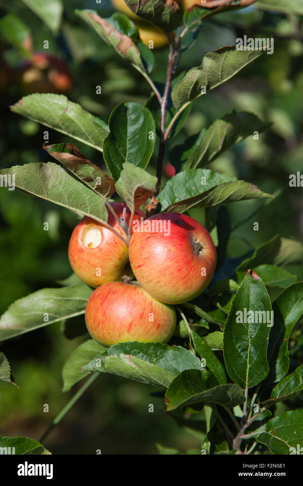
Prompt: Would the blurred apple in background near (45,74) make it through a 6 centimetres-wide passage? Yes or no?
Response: No

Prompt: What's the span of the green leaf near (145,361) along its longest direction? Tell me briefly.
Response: Best guess, 8 centimetres.

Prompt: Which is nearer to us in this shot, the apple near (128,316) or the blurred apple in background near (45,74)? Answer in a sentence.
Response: Pretty sure it's the apple.

